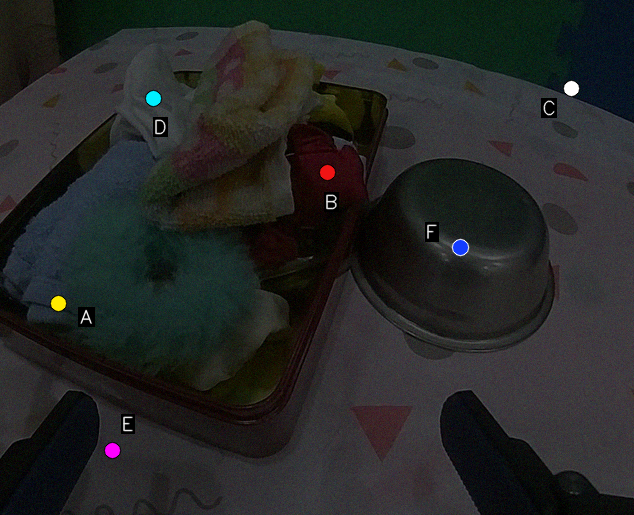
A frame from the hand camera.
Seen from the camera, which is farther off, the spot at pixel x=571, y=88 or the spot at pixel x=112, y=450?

the spot at pixel x=571, y=88

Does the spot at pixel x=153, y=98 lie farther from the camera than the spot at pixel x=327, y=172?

yes

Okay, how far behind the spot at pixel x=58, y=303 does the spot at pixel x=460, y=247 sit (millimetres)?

41 millimetres

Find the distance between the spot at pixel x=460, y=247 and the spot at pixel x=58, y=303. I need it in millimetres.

184 millimetres

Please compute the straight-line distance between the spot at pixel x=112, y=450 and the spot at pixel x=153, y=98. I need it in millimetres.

186 millimetres

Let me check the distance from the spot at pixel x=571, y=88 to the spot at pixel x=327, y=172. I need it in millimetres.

446 millimetres

